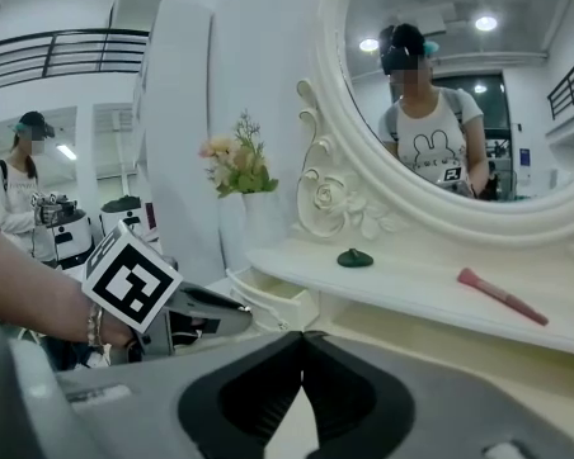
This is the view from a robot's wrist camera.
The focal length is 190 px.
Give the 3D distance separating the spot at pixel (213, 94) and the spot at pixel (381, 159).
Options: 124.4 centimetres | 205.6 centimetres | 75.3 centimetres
75.3 centimetres
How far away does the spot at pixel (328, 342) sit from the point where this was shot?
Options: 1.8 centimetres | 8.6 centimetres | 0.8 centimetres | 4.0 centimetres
8.6 centimetres
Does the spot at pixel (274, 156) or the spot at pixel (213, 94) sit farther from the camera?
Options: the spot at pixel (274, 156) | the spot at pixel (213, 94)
the spot at pixel (213, 94)
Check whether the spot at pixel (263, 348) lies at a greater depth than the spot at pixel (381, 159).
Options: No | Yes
No
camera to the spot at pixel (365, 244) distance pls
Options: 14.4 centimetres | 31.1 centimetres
31.1 centimetres
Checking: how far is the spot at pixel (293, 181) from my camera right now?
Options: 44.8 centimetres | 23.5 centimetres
44.8 centimetres
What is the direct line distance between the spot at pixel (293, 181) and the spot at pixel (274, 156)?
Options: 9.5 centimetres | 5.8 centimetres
9.5 centimetres
